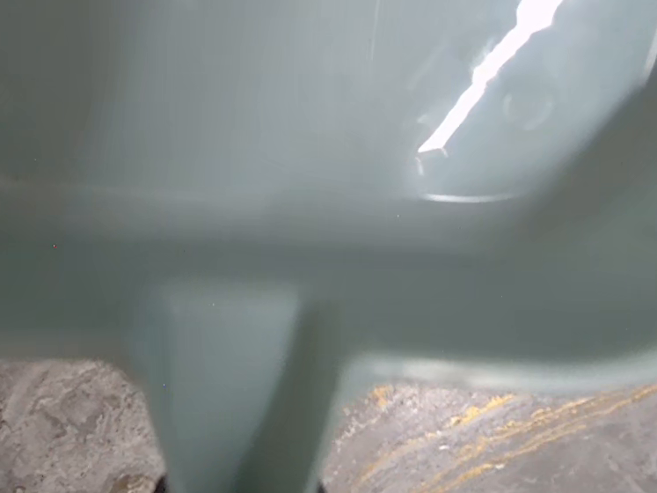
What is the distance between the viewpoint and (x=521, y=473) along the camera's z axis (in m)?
0.21

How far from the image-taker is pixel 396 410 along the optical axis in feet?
0.69

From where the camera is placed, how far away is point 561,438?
209mm

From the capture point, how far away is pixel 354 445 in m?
0.22

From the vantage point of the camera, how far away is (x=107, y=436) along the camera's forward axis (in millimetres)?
226

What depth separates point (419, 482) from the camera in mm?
220

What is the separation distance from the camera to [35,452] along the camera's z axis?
0.23 m

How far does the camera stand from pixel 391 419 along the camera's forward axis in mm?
212

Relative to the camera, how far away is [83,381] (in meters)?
0.22
